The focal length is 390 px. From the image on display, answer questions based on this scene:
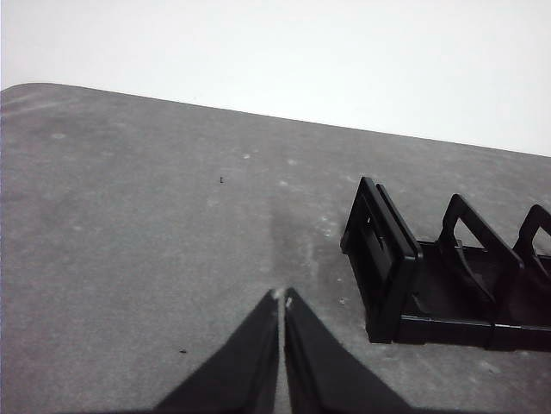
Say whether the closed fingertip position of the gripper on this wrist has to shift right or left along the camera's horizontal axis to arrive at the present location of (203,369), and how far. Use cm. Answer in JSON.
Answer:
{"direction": "left", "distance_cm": 1.7}

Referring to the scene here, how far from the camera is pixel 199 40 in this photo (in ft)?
2.14

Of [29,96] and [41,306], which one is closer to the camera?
[41,306]

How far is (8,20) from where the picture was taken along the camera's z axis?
63.1cm

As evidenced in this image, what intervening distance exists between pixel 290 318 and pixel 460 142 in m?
0.75

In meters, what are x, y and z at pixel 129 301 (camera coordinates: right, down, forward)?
(-0.110, 0.068, 0.283)

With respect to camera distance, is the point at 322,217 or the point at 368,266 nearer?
the point at 368,266

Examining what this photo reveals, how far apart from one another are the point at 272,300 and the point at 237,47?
0.63 meters

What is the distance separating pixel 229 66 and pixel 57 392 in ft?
1.88

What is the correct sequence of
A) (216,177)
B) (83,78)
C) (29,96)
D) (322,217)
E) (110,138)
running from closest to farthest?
(322,217)
(216,177)
(110,138)
(29,96)
(83,78)

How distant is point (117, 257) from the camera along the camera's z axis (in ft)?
1.05

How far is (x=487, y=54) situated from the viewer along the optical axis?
2.192 feet

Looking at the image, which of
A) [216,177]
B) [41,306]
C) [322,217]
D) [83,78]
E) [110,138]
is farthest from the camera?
[83,78]

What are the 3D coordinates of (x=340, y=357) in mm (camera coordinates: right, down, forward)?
(12, 31, 81)

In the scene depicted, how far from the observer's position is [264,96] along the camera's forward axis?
2.301 ft

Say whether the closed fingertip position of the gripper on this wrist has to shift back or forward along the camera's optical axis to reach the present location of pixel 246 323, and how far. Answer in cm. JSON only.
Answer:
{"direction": "back", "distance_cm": 2.5}

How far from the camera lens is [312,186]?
0.49m

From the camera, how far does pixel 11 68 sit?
0.67 m

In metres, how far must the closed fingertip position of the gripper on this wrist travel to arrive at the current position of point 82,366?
0.18

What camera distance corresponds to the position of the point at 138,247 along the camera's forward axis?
33.7 centimetres

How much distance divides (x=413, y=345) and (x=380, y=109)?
1.694 ft

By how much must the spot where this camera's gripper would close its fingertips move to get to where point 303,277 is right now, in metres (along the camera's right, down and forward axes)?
(0.018, 0.031, 0.215)

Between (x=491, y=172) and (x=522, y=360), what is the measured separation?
42.4cm

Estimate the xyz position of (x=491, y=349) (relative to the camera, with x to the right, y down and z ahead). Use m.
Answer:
(0.160, 0.109, 0.301)

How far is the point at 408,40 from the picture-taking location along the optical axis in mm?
657

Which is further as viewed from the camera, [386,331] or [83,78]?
[83,78]

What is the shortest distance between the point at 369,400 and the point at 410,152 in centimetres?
64.8
